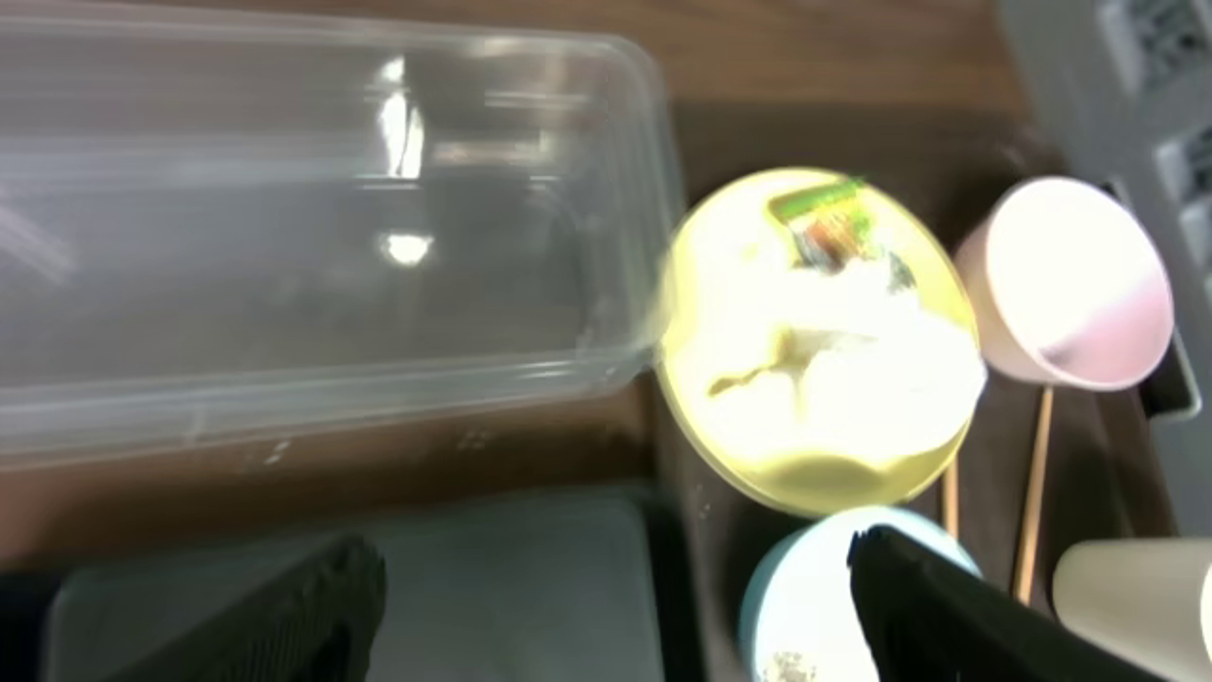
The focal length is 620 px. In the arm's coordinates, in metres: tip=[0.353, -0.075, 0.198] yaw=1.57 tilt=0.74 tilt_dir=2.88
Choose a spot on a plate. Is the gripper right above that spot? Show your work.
Plate: at (756, 474)
Spot straight below the gripper: (507, 520)
Gap right in the image ≈ 0.122 m
Gap up in the image ≈ 0.022 m
Image right, in the arm's axes = (cos(yaw), sin(yaw)) = (cos(1.57), sin(1.57)) = (0.001, 1.000)
Image up, in the arm's axes = (-sin(yaw), cos(yaw)) = (-1.000, 0.001)
Move = gap right × image right + gap up × image up = 0.122 × (0.001, 1.000) + 0.022 × (-1.000, 0.001) = (-0.022, 0.122) m
Goal = tip + move = (0.353, -0.075) + (-0.022, 0.122) = (0.331, 0.047) m
Length of the move = √((-0.022)² + 0.122²) = 0.124 m
Lined up (within 0.02 m)? 0.124 ≥ 0.02, so no
